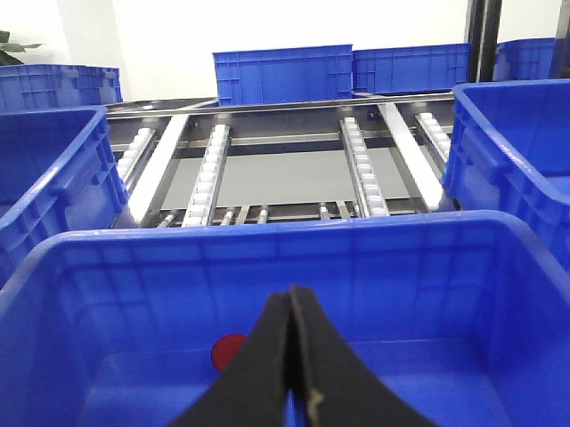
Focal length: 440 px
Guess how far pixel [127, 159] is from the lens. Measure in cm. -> 91.6 centimeters.
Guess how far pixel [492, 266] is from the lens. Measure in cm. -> 41.0 centimeters.
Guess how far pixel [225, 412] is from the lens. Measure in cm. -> 6.5 centimeters.
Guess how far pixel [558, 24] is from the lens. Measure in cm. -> 114.2 centimeters.
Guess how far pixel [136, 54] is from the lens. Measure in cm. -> 222.9 centimeters.
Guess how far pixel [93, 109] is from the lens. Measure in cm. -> 67.9 centimeters.
